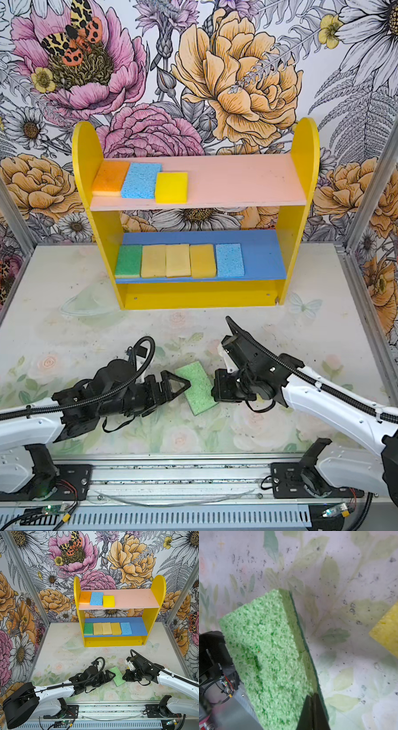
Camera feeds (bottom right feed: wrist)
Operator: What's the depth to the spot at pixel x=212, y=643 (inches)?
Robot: Approximately 7.0 in
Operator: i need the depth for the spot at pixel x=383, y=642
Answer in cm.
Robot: Approximately 9.8 cm
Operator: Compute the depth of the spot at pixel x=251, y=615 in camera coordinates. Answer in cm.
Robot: Approximately 10.2 cm
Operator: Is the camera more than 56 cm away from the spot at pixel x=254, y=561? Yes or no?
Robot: No
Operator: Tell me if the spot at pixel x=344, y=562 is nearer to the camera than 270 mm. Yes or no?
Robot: Yes
